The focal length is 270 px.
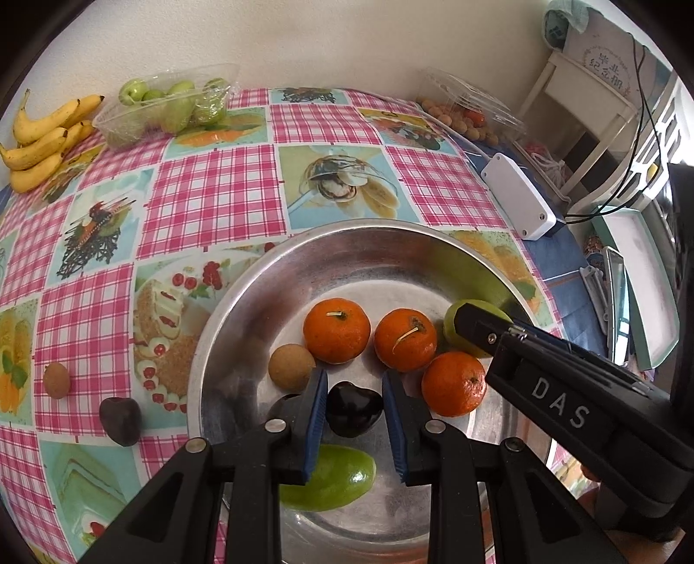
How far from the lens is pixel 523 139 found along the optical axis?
1.389ft

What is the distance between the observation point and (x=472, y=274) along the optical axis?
0.600ft

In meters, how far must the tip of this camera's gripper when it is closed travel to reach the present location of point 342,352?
0.013

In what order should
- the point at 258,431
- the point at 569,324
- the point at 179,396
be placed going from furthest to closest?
the point at 569,324 > the point at 179,396 > the point at 258,431

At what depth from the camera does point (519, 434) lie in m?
0.152

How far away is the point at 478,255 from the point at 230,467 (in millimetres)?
194

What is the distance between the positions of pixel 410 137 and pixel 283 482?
1.193ft

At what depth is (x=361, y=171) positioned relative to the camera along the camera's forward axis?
23.7 cm

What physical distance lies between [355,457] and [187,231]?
0.191m

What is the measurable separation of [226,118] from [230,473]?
356mm

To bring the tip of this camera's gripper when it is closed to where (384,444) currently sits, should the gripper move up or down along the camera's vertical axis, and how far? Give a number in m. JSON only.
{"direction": "down", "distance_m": 0.048}

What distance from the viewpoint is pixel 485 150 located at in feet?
1.155

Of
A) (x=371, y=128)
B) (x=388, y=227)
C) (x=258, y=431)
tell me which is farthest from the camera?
(x=371, y=128)

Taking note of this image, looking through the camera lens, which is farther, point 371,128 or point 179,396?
point 371,128

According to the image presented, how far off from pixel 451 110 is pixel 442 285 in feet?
1.263

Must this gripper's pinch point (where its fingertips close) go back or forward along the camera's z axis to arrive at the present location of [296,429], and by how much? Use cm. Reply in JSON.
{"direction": "back", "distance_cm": 5.5}

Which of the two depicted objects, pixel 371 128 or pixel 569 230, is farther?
pixel 569 230

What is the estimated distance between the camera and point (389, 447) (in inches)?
5.59

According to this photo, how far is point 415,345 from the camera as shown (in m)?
0.139

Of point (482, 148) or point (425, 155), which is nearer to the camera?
point (425, 155)

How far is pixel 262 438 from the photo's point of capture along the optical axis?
68mm

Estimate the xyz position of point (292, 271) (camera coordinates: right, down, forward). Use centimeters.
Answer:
(-3.4, -2.0, 15.1)

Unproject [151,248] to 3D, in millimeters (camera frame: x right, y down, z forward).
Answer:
(-152, -43, 157)

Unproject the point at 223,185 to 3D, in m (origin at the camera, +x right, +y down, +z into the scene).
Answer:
(-0.111, -0.105, 0.195)

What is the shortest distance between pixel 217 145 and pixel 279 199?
0.113 meters

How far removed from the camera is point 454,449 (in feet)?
0.207

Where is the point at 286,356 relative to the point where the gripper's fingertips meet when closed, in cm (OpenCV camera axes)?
(-3.3, -0.9, 0.1)
